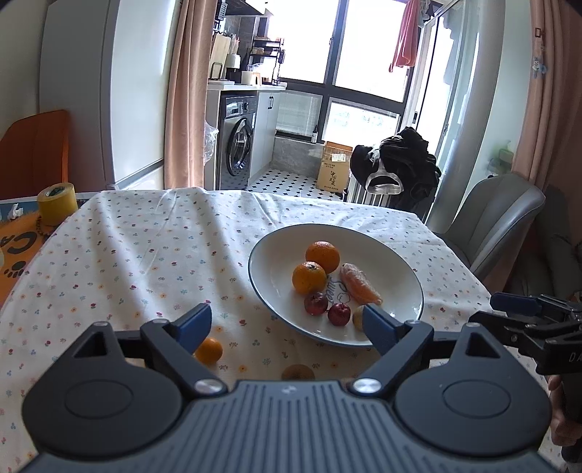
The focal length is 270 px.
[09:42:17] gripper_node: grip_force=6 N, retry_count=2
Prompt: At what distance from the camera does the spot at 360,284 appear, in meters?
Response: 0.306 m.

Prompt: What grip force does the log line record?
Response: 6 N

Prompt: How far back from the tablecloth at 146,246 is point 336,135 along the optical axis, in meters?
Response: 2.371 m.

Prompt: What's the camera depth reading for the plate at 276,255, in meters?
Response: 0.337 m.

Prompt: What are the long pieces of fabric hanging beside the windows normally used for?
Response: Blocking light and giving privacy

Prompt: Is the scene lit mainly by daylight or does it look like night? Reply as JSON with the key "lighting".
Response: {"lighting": "daylight"}

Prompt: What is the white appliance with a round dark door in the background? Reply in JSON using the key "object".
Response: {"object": "washing machine"}

